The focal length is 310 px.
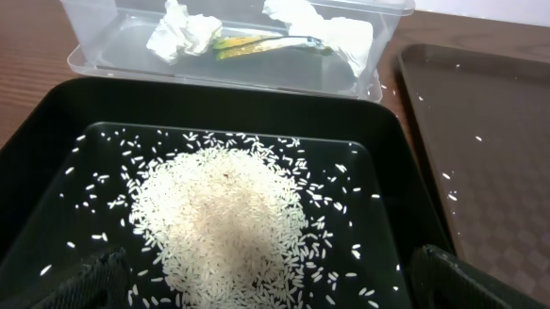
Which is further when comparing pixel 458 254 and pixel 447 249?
pixel 458 254

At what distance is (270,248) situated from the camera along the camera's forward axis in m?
0.20

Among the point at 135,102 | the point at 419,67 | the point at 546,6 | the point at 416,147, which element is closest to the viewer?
the point at 135,102

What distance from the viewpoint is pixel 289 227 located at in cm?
21.5

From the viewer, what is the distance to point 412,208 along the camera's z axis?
206 mm

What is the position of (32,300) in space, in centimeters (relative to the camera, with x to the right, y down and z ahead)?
(-4.8, 2.9, 6.0)

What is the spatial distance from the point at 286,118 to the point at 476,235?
171 millimetres

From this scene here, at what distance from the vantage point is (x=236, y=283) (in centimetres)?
18.6

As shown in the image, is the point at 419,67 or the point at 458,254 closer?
the point at 458,254

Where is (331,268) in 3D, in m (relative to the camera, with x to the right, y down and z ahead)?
(0.037, 0.074, 0.199)

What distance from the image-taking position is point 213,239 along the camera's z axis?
0.20 metres

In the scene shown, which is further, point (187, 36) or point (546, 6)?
point (546, 6)

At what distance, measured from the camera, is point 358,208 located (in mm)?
233

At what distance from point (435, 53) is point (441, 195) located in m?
0.24

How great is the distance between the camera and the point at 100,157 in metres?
0.24

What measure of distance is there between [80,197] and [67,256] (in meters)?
0.04

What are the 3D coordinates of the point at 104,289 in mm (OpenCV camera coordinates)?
(-45, 36, 80)

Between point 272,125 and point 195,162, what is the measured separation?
73 mm

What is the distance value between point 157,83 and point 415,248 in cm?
22.6

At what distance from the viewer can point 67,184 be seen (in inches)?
8.68

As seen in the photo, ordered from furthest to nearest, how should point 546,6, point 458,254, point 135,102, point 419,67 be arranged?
1. point 546,6
2. point 419,67
3. point 135,102
4. point 458,254

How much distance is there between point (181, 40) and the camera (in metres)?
0.29

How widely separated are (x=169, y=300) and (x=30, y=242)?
0.10 metres
